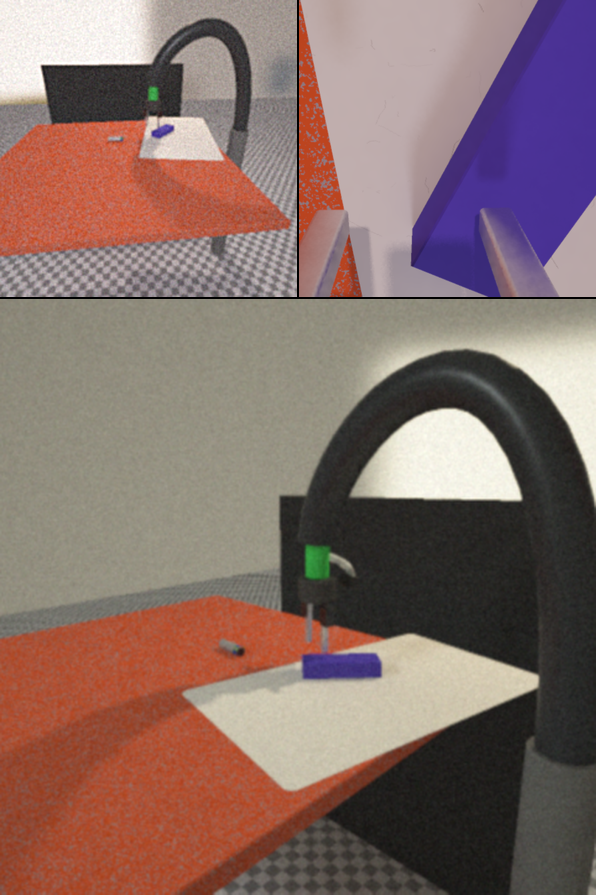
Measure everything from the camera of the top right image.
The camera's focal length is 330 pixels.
### Teleop check: in the wrist view, should I jog up or down to line up with the block, and how far, in cm? Round it. Leave out the unit. Positive means down.
-4

### Gripper needs to go left or right to reach the block?
right

